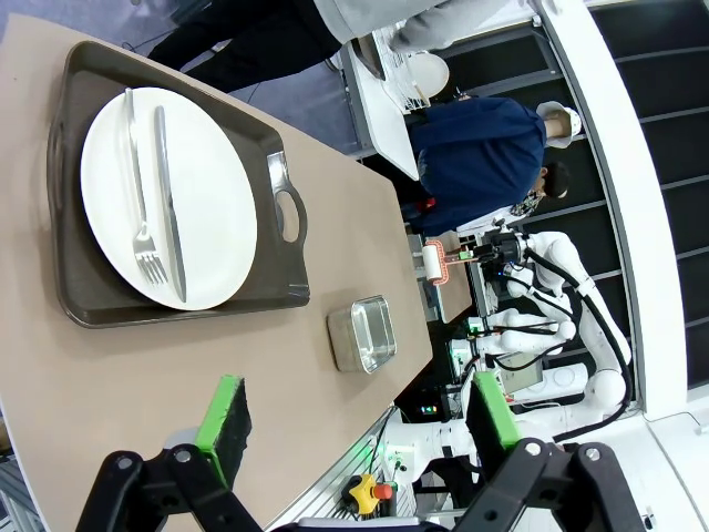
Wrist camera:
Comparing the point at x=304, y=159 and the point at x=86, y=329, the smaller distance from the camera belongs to the point at x=86, y=329.
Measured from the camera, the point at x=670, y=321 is 334 cm away.
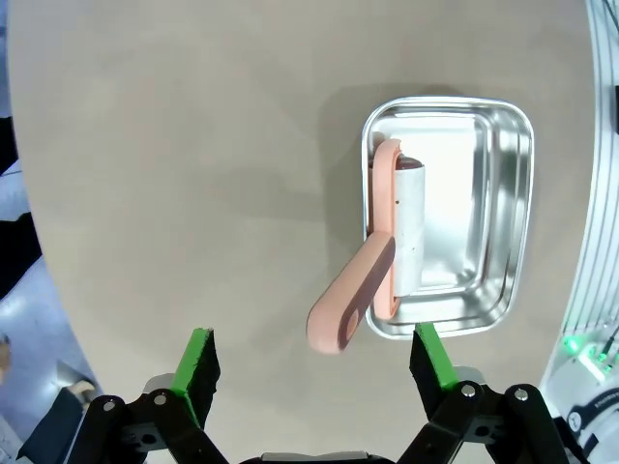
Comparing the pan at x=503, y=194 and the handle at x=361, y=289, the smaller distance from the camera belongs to the handle.
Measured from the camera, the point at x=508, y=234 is 25 cm away.
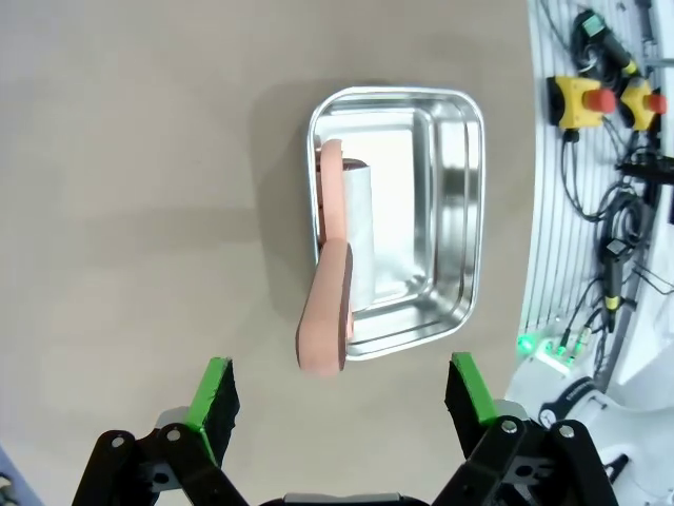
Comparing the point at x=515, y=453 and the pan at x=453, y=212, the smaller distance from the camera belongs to the point at x=515, y=453.
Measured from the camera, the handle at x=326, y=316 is 14 cm away.
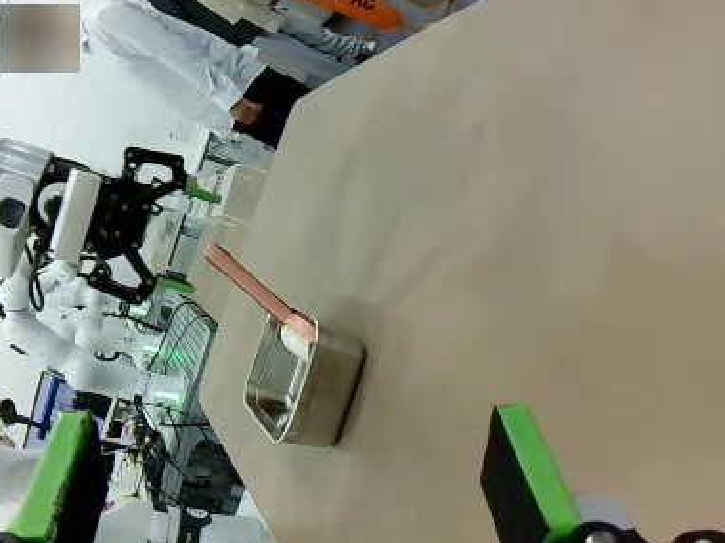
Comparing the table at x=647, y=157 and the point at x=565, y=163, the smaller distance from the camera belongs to the table at x=647, y=157.
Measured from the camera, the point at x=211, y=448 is 222 cm away.
